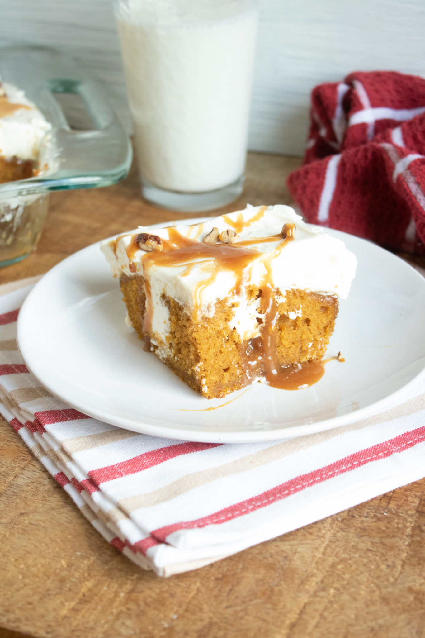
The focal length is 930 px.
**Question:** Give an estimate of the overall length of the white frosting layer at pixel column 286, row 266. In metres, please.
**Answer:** roughly 0.098 metres

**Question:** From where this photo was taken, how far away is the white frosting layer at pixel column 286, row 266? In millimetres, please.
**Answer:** roughly 374 millimetres

